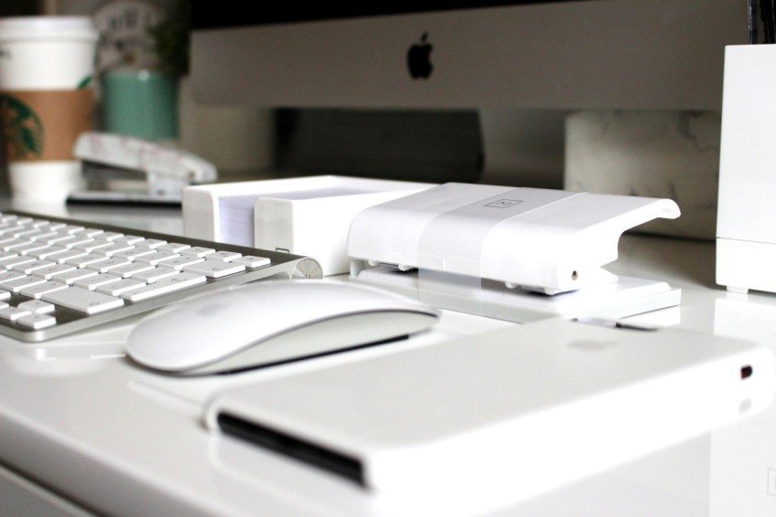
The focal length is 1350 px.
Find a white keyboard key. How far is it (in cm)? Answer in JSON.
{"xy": [164, 287], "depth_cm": 49.2}
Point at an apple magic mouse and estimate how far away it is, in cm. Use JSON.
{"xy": [271, 326], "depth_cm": 42.2}
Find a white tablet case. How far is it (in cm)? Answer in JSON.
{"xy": [502, 406], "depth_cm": 36.8}
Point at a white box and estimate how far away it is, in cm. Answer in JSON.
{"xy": [288, 214], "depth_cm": 57.2}
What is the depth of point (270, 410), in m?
0.37
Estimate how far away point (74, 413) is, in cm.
40.3
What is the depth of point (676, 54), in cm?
65.3
